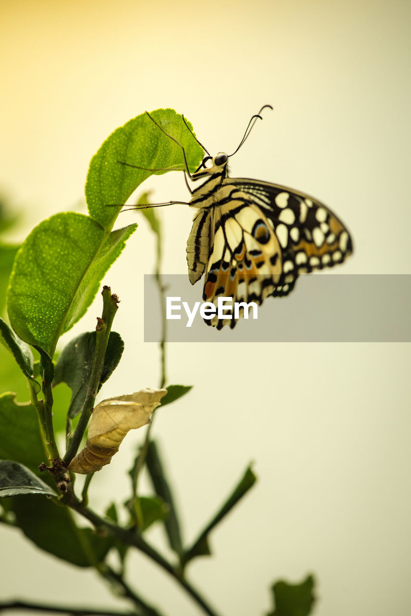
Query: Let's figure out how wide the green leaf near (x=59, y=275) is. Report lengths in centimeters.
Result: My estimate is 2.3 centimeters.
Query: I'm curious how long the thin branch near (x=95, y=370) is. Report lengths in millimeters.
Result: My estimate is 47 millimeters.
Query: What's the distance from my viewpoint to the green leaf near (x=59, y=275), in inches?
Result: It's about 6.8 inches away.
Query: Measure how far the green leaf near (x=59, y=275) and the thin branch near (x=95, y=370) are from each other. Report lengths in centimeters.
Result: About 2.6 centimeters.
